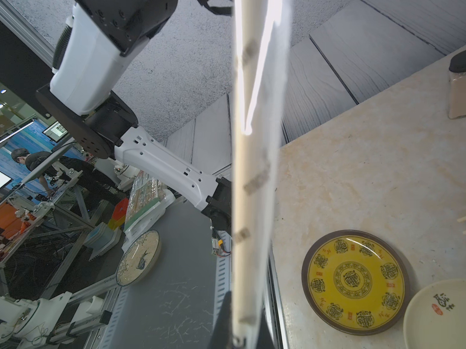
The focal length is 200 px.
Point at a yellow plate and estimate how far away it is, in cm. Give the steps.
Pixel: (355, 278)
Opposite edges: (320, 317), (390, 247)
Span in pixels = √((390 - 320)² + (317 - 247)²) = 99 px
Actual span ≈ 14.6 cm
Distance from the camera = focal length · actual span / span in pixels = 200 · 14.6 / 99 = 29.5 cm
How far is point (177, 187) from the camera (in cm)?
38.8
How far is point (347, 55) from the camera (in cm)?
54.7
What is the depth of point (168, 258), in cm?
59.6
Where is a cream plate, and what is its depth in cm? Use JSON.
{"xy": [461, 313], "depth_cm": 24.1}
